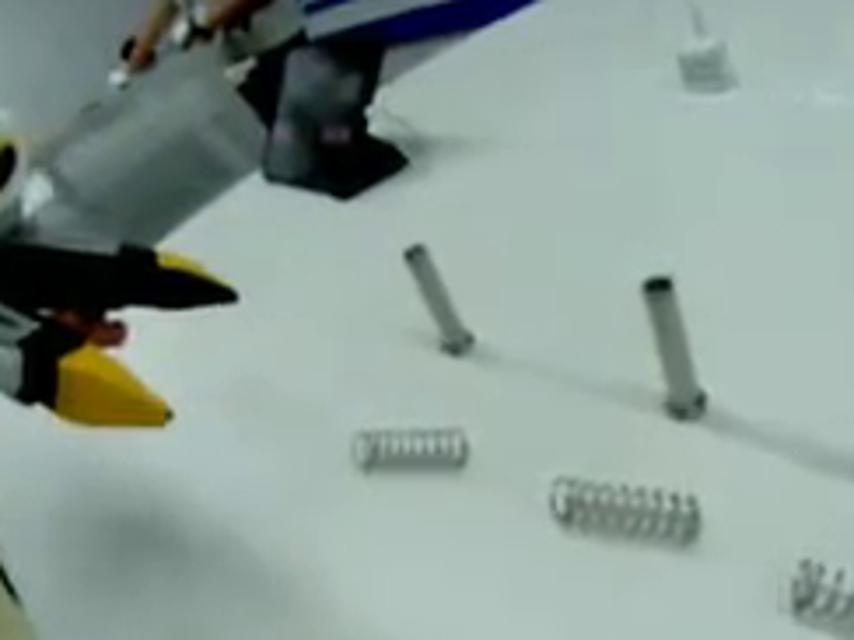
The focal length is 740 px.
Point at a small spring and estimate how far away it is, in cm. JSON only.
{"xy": [589, 505], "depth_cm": 25.7}
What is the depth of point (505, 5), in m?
2.66
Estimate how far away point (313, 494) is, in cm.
32.1
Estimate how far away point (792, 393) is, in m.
0.27
